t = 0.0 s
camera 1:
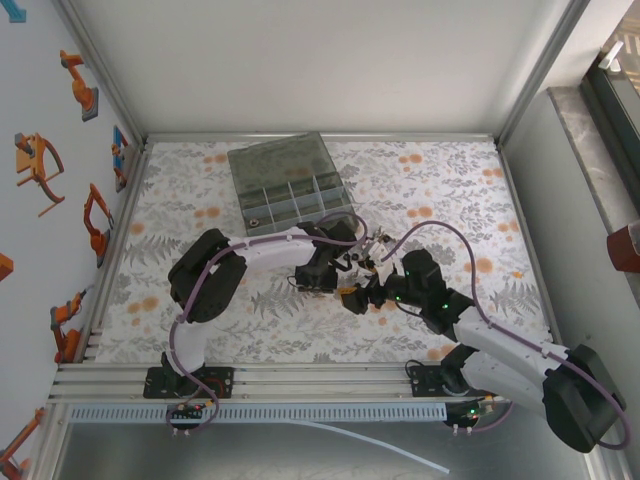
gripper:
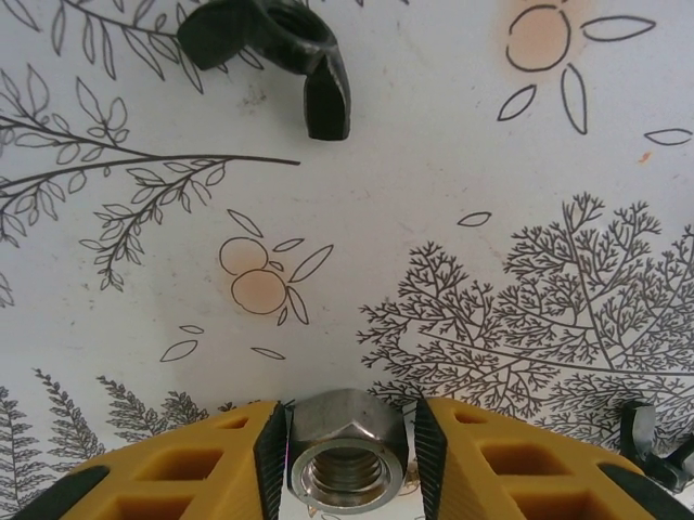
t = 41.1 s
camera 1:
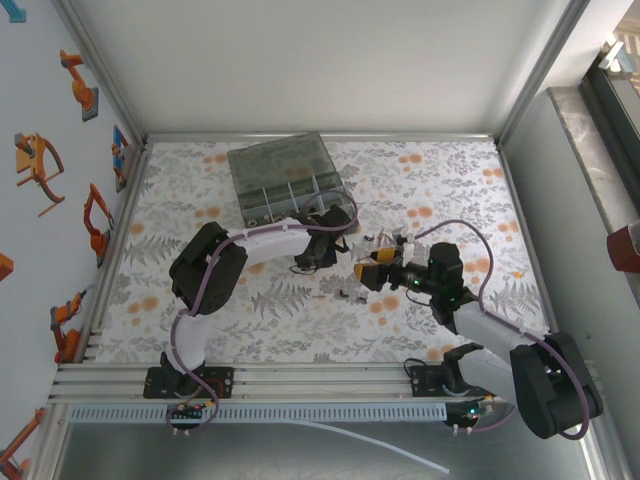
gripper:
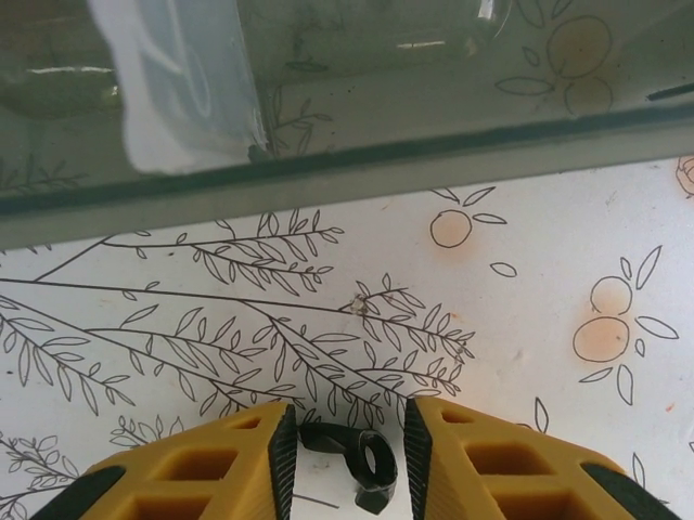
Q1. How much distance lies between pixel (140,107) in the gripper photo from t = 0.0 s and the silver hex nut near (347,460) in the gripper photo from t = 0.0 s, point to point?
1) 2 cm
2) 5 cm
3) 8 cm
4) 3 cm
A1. 3) 8 cm

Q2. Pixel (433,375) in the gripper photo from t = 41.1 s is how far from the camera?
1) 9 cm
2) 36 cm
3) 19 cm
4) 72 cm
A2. 1) 9 cm

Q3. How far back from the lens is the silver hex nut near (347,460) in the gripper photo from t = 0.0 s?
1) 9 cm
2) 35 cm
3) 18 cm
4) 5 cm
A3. 1) 9 cm

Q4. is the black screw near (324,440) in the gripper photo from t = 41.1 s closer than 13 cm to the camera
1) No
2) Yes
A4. 2) Yes

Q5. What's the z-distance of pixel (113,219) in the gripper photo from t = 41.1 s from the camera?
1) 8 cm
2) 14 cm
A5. 1) 8 cm

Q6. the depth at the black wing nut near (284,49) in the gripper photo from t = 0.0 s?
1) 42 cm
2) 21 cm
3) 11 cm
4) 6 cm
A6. 4) 6 cm

